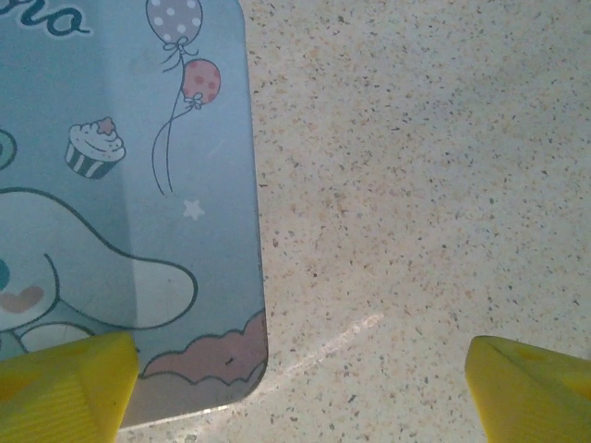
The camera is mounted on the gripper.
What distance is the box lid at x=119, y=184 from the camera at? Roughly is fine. 10 cm
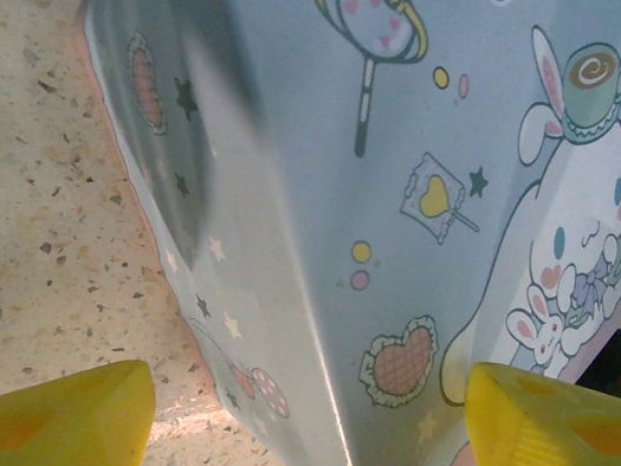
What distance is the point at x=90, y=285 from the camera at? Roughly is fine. 12 cm
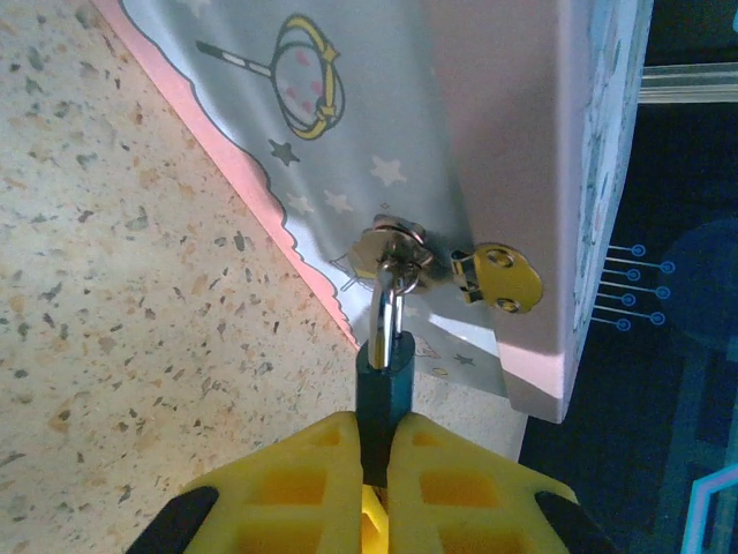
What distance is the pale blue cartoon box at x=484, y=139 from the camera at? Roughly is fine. 6 cm
